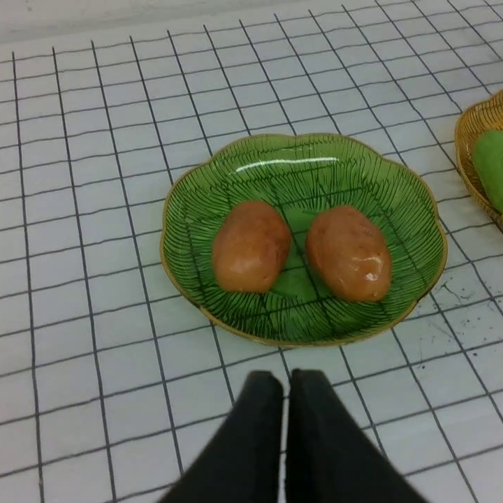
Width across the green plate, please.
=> 24.2 cm.
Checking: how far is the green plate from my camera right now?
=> 61.6 cm.
